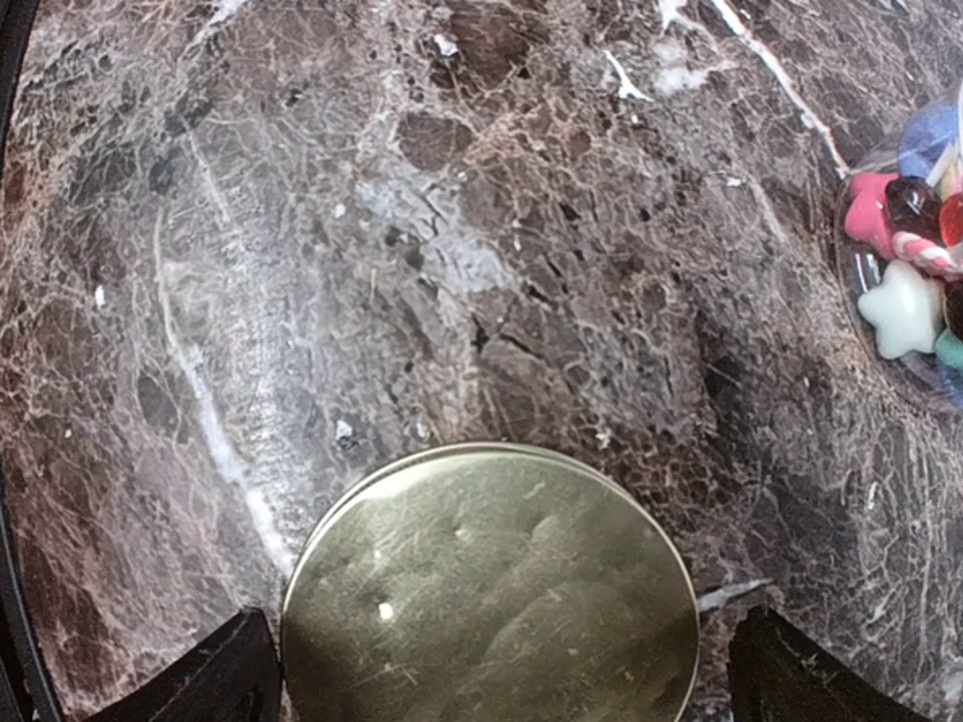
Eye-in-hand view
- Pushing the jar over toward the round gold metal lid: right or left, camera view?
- Left.
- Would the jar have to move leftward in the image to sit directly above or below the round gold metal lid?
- Yes.
